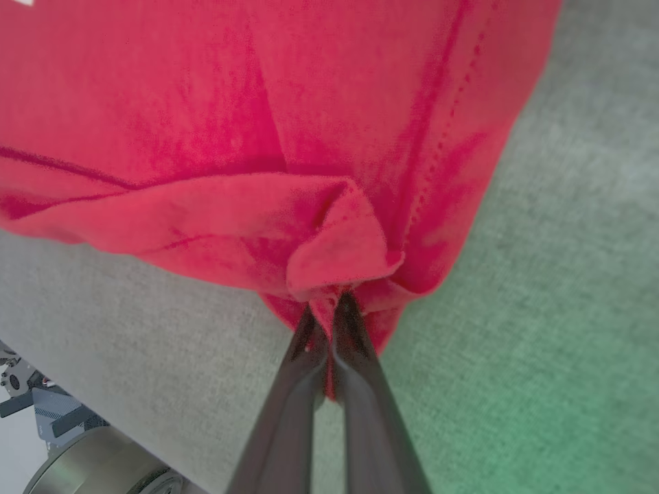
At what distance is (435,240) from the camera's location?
0.231 feet

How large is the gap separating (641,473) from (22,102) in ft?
0.683

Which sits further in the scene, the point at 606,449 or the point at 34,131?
the point at 34,131

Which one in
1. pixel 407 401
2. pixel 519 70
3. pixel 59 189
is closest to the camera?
pixel 519 70

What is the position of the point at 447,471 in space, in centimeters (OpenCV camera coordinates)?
(2.9, 5.4, 8.2)

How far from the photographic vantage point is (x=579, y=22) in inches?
2.12

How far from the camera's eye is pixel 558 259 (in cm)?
6.3

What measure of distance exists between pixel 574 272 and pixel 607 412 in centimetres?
3.1

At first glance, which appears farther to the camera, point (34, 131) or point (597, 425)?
point (34, 131)

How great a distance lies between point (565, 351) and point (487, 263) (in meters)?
0.023

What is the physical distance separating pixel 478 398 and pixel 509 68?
0.218 ft

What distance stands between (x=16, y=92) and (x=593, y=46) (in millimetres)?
171

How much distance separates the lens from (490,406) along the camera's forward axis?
0.074 meters

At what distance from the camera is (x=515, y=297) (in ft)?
0.220

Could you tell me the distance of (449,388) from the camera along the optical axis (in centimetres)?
7.6

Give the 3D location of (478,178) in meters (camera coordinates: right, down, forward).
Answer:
(0.028, -0.013, 0.064)

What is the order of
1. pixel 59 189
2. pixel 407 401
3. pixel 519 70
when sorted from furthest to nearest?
pixel 59 189 > pixel 407 401 > pixel 519 70

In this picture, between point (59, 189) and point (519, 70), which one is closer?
point (519, 70)

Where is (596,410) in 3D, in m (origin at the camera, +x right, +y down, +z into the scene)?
(0.053, 0.033, 0.068)

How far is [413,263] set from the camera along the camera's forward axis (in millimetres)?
73

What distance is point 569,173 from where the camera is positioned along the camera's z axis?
5.9 centimetres

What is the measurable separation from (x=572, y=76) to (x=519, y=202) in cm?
2.2

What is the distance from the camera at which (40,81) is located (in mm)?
114
